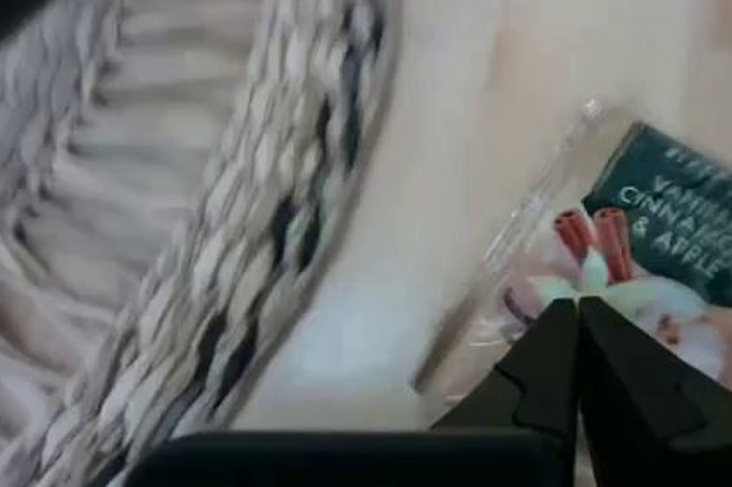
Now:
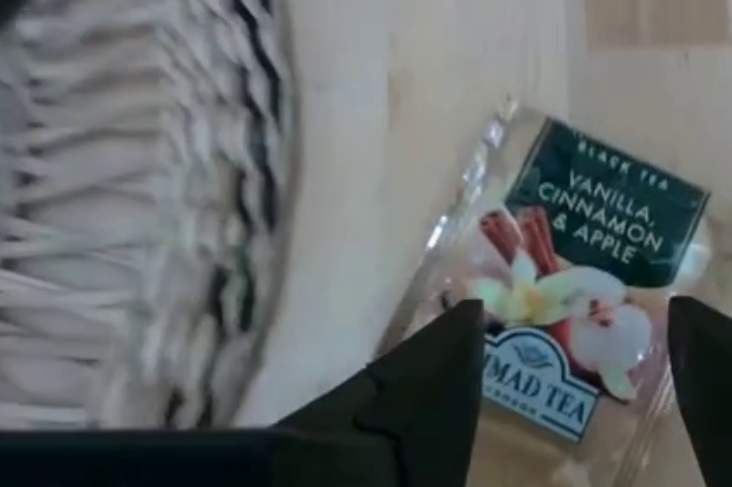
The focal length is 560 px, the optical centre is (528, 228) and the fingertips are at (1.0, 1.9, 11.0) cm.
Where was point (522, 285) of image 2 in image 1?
[590, 289]
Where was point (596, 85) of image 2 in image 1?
[710, 84]
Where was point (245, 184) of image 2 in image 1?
[330, 116]
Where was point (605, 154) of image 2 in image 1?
[696, 162]
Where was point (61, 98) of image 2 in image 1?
out of view
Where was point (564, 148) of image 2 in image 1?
[651, 153]
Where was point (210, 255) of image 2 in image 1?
[282, 181]
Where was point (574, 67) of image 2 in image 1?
[690, 66]
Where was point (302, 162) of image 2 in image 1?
[391, 106]
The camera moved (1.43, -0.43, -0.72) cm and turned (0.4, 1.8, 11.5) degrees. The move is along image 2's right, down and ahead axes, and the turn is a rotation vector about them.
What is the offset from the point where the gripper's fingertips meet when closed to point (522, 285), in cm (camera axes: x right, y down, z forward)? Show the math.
Match in image 1: (590, 289)
Lens distortion: small
Without the rotation = (590, 289) rotated by (-0.4, -1.8, -11.5) degrees = (584, 281)
Disparity in x = 584 - 522 = 62 px
Pixels from centre = 584 - 528 = 56 px
Depth = (focal length × move right - pixels from centre × move ahead) / disparity = (560 × 1.43 - 56 × (-0.72)) / 62 = (800.8 - (-40.32)) / 62 = 841.12 / 62 = 13.6 cm
Right of the camera = (x - centre x) × depth / focal length = (522 - 528) × 13.6 / 560 = -0.1 cm
Down from the camera = (y - centre y) × depth / focal length = (285 - 228) × 13.6 / 560 = 1.4 cm
Offset = (right, down, depth) - fingertips = (-0.1, 1.4, 13.6) - (1.0, 1.9, 11.0) = (-1.1, -0.5, 2.6) cm
Between the fingers? no
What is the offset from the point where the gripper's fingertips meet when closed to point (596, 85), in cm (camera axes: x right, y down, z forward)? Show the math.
Match in image 1: (710, 84)
Lens distortion: small
Without the rotation = (710, 84) rotated by (-0.4, -1.8, -11.5) degrees = (659, 58)
Disparity in x = 659 - 596 = 63 px
Pixels from centre = 659 - 528 = 131 px
Depth = (focal length × move right - pixels from centre × move ahead) / disparity = (560 × 1.43 - 131 × (-0.72)) / 63 = (800.8 - (-94.32)) / 63 = 895.12 / 63 = 14.2 cm
Right of the camera = (x - centre x) × depth / focal length = (596 - 528) × 14.2 / 560 = 1.7 cm
Down from the camera = (y - centre y) × depth / focal length = (85 - 228) × 14.2 / 560 = -3.6 cm
Offset = (right, down, depth) - fingertips = (1.7, -3.6, 14.2) - (1.0, 1.9, 11.0) = (0.7, -5.5, 3.2) cm
Between the fingers? no
